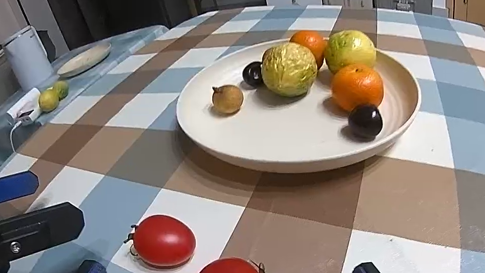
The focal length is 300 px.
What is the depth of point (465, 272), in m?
0.129
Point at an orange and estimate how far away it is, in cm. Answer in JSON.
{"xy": [357, 85], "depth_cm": 21.8}
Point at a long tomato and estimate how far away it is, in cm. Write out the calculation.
Location: (163, 241)
Edges: (139, 225), (188, 259)
Size in the image = √((188 − 139)² + (259 − 225)²) = 60 px
True size ≈ 3.5 cm
Distance from the camera = focal length × true size ÷ size in the image = 300 × 3.5 ÷ 60 = 17.5 cm
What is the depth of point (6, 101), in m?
1.056
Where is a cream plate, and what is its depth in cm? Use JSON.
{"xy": [91, 56], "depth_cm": 93.6}
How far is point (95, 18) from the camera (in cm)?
252.8
